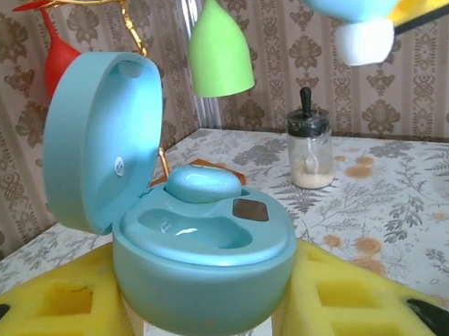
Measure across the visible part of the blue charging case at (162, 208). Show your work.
Physical size ≈ 5.7 cm
Opposite edges: (56, 89), (263, 320)
Size in pixels = √((263 - 56)² + (320 - 89)²) = 310 px
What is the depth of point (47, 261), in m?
0.48
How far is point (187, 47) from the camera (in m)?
0.85
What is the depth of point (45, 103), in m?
0.57
